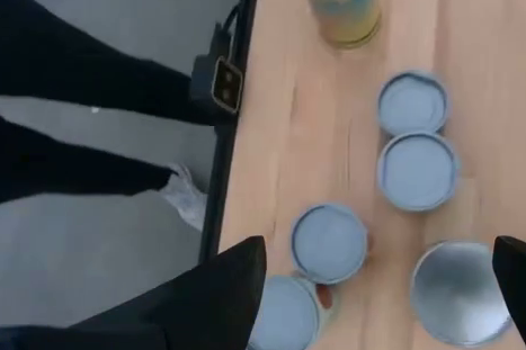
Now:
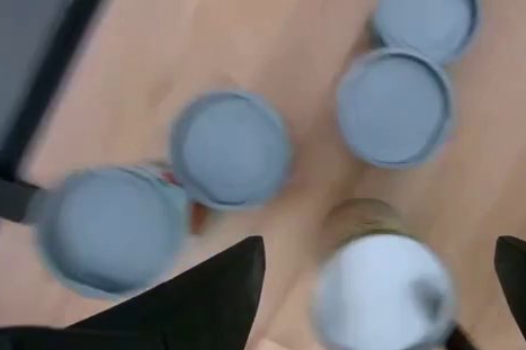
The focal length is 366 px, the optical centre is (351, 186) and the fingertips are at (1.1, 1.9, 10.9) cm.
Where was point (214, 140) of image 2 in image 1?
[315, 239]
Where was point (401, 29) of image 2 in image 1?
[400, 122]
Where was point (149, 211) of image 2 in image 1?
[293, 297]
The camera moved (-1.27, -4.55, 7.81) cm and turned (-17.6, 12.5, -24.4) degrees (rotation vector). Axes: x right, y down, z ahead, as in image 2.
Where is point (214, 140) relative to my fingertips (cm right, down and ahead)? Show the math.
Same point in image 1: (315, 239)
Lens distortion: small
Without the rotation = (315, 239) rotated by (17.6, -12.5, 24.4) degrees = (237, 90)
Disparity in y = 90 − 140 = -50 px
Pixels from centre = 90 − 186 = -96 px
Depth = (focal length × move down − pixels from centre × move ahead) ÷ disparity = (366 × (-4.55) − (-96) × 7.81) ÷ (-50) = (-1665.3 − (-749.76)) ÷ (-50) = -915.54 ÷ (-50) = 18.3 cm
Right of the camera = (x − centre x) × depth ÷ focal length = (214 − 351) × 18.3 ÷ 366 = -6.8 cm
Down from the camera = (y − centre y) × depth ÷ focal length = (140 − 186) × 18.3 ÷ 366 = -2.3 cm
From the fingertips = (right, down, depth) − fingertips = (-6.8, -2.3, 18.3) − (1.1, 1.9, 10.9) = (-7.9, -4.2, 7.4) cm
Would the fingertips close on that exact spot? no
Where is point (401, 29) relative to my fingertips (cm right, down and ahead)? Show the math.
Same point in image 1: (400, 122)
Lens distortion: small
Without the rotation = (400, 122) rotated by (17.6, -12.5, 24.4) degrees = (372, 13)
Disparity in x = 372 − 401 = -29 px
Pixels from centre = 372 − 351 = 21 px
Depth = (focal length × move right − pixels from centre × move ahead) ÷ disparity = (366 × (-1.27) − 21 × 7.81) ÷ (-29) = (-464.82 − 164.01) ÷ (-29) = -628.83 ÷ (-29) = 21.7 cm
Right of the camera = (x − centre x) × depth ÷ focal length = (401 − 351) × 21.7 ÷ 366 = 3.0 cm
Down from the camera = (y − centre y) × depth ÷ focal length = (29 − 186) × 21.7 ÷ 366 = -9.3 cm
From the fingertips = (right, down, depth) − fingertips = (3.0, -9.3, 21.7) − (1.1, 1.9, 10.9) = (1.9, -11.2, 10.8) cm
Would the fingertips close on that exact spot? no
